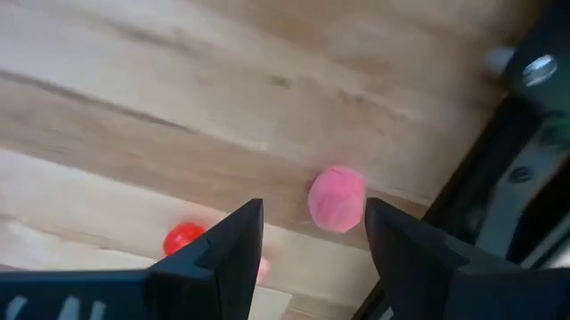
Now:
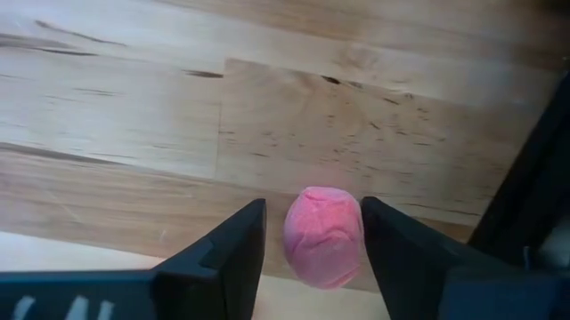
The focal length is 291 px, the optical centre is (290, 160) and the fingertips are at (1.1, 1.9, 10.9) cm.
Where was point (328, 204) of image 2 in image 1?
[343, 178]
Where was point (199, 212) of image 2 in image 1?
[248, 174]
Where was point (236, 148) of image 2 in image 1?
[288, 134]
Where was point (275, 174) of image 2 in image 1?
[310, 154]
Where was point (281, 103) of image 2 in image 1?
[325, 109]
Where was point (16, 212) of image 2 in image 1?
[102, 157]
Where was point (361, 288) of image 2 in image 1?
[356, 246]
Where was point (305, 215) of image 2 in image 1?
[327, 185]
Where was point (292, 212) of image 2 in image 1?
[318, 181]
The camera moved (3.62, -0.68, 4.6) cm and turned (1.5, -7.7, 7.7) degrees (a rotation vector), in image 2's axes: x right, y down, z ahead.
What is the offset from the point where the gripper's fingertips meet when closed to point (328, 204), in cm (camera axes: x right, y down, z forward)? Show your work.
Match in image 1: (343, 178)
Lens distortion: small
Corrected for the turn = (343, 178) rotated by (-1.5, 7.7, -7.7) degrees = (387, 176)
Shift in x = 387 - 328 = 59 px
Pixels from centre = 387 - 290 = 97 px
Depth = (focal length * move right - pixels from centre * move ahead) / shift = (291 * 3.62 - 97 * 4.6) / 59 = (1053.42 - 446.2) / 59 = 607.22 / 59 = 10.3 cm
Right of the camera = (x - centre x) * depth / focal length = (328 - 290) * 10.3 / 291 = 1.3 cm
Down from the camera = (y - centre y) * depth / focal length = (204 - 160) * 10.3 / 291 = 1.6 cm
From the fingertips = (right, down, depth) - fingertips = (1.3, 1.6, 10.3) - (1.1, 1.9, 10.9) = (0.2, -0.3, -0.6) cm
Between the fingers? yes
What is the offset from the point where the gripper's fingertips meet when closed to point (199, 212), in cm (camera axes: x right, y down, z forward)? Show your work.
Match in image 1: (248, 174)
Lens distortion: small
Corrected for the turn = (248, 174) rotated by (-1.5, 7.7, -7.7) degrees = (290, 184)
Shift in x = 290 - 199 = 91 px
Pixels from centre = 290 - 290 = 0 px
Depth = (focal length * move right - pixels from centre * move ahead) / shift = (291 * 3.62 - 0 * 4.6) / 91 = (1053.42 - 0) / 91 = 1053.42 / 91 = 11.6 cm
Right of the camera = (x - centre x) * depth / focal length = (199 - 290) * 11.6 / 291 = -3.6 cm
Down from the camera = (y - centre y) * depth / focal length = (212 - 160) * 11.6 / 291 = 2.1 cm
From the fingertips = (right, down, depth) - fingertips = (-3.6, 2.1, 11.6) - (1.1, 1.9, 10.9) = (-4.7, 0.2, 0.7) cm
Between the fingers? maybe
